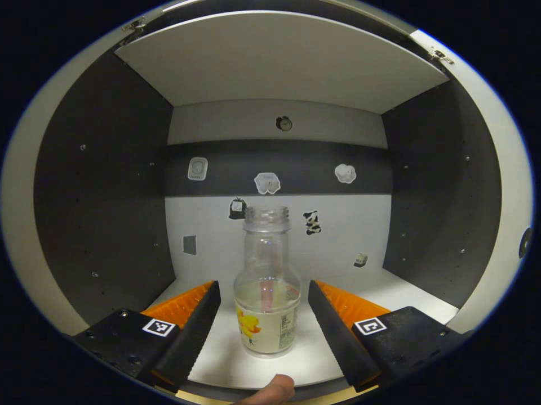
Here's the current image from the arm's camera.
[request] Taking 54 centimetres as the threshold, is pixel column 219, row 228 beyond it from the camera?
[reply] No
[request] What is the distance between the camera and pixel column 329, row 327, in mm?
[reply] 91 millimetres
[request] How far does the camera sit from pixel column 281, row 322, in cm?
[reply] 12.2 centimetres
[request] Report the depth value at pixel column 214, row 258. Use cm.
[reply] 31.6 centimetres
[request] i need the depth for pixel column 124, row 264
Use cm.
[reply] 16.8 centimetres
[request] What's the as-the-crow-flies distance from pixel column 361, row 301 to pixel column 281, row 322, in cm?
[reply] 7.0 centimetres
